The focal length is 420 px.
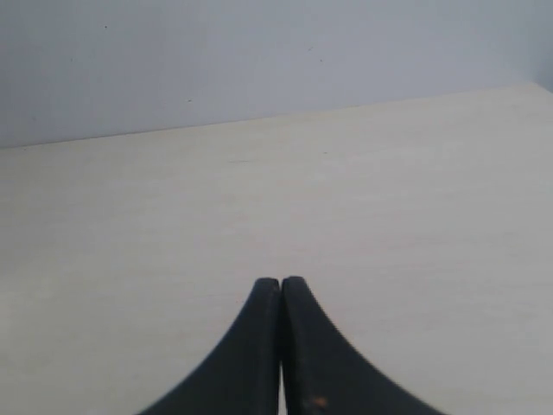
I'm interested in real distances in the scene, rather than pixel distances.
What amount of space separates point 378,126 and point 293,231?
10.23 inches

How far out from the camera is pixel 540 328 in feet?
1.016

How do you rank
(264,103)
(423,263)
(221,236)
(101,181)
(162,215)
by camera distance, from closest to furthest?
(423,263) < (221,236) < (162,215) < (101,181) < (264,103)

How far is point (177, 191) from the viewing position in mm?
522

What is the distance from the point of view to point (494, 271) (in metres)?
0.358

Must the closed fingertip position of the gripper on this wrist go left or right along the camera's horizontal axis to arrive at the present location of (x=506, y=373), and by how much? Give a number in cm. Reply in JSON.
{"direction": "right", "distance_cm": 15.1}

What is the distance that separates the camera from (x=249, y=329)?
0.087m

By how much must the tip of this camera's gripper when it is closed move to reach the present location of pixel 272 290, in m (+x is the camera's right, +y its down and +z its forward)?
(-0.002, -0.009, -0.014)

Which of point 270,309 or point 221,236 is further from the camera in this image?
point 221,236

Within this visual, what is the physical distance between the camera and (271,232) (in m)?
0.434

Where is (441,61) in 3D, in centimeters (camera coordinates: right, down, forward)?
(25.1, -19.6, 65.0)

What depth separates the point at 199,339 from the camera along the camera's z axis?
1.094 feet

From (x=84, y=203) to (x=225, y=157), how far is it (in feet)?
0.606

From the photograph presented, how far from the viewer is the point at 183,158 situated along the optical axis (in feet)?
1.948

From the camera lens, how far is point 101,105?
0.672 m

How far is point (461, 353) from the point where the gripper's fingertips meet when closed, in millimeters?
234

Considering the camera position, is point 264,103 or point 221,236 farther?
point 264,103

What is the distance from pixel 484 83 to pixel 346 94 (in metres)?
0.216

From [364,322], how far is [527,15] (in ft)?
1.774

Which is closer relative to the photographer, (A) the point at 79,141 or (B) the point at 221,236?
(B) the point at 221,236

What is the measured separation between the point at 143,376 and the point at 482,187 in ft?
1.238

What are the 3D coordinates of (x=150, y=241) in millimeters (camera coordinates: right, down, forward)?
(-129, 52, 443)

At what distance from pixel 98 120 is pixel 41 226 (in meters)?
0.250

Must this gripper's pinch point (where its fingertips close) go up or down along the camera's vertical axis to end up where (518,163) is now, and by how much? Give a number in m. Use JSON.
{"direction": "up", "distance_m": 0.065}

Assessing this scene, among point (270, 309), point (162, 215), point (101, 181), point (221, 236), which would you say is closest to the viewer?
point (270, 309)

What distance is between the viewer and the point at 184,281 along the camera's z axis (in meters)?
0.388

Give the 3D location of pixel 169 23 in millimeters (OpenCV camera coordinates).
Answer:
(-149, -237, 606)
